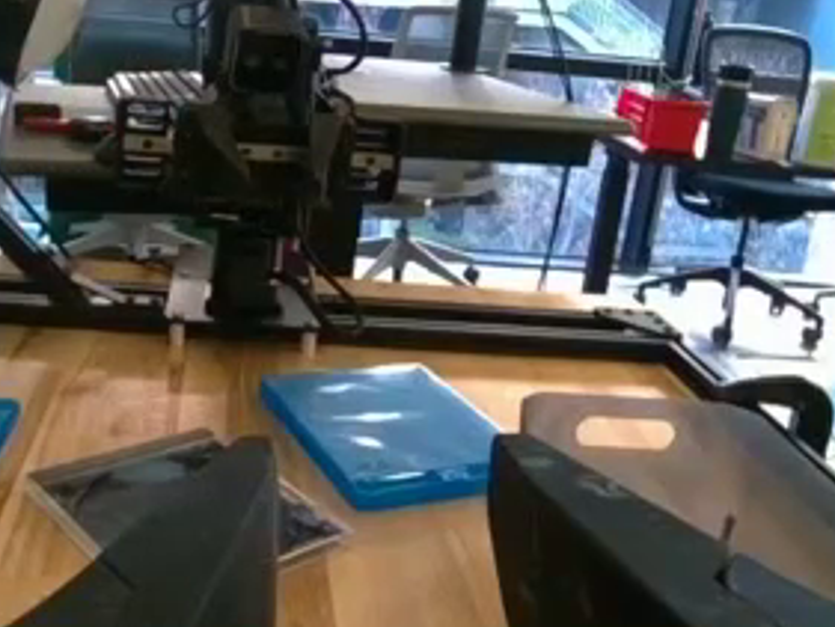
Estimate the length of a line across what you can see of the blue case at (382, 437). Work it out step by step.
Real size: about 13.2 cm
Endpoints: (302, 444), (495, 428)
Size in the image = sqrt((495 - 302)^2 + (444 - 428)^2) = 194 px
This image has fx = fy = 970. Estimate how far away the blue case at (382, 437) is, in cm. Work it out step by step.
Depth = focal length * real size / size in the image = 970 * 13.2 / 194 = 66.0 cm
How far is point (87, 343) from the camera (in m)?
0.75
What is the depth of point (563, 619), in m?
0.08
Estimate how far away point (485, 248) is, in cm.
338.6
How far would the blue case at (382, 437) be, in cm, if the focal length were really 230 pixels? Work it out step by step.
Depth = focal length * real size / size in the image = 230 * 13.2 / 194 = 15.6 cm
